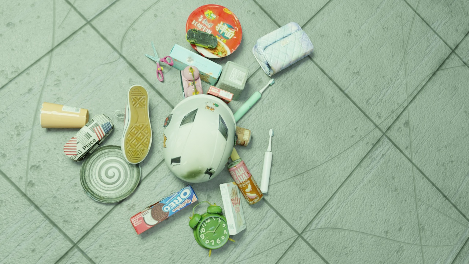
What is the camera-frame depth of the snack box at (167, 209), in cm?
103.6
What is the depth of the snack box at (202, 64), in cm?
111.9
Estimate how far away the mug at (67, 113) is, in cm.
101.6
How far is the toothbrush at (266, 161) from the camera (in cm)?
114.1
